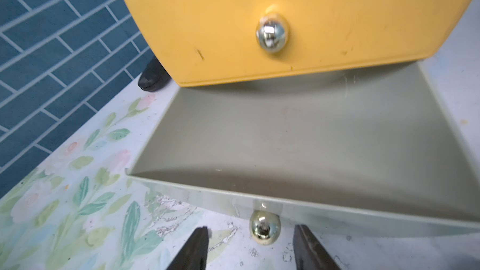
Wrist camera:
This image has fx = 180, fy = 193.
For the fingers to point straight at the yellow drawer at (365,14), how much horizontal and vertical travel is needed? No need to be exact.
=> right: 0.07 meters, then up: 0.10 meters
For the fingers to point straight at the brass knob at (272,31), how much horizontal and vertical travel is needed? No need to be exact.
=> right: 0.02 meters, then up: 0.09 meters
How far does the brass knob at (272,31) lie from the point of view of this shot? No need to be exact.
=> about 0.12 meters
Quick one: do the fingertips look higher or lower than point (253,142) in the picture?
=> lower
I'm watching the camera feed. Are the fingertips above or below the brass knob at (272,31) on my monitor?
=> below
